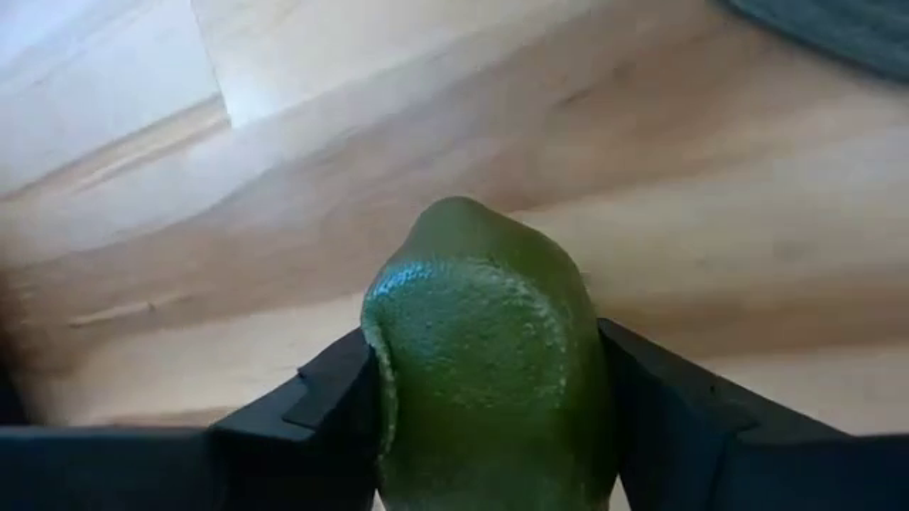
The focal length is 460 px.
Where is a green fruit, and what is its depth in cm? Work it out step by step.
Location: (480, 318)
Endpoints: (381, 370), (600, 345)
Span in pixels = √((600 - 381)² + (370 - 345)²) = 220 px
True span ≈ 4.1 cm
Distance = focal length × true span / span in pixels = 460 × 4.1 / 220 = 8.6 cm
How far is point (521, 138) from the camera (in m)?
0.11
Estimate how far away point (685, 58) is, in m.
0.10
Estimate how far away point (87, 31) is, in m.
0.15
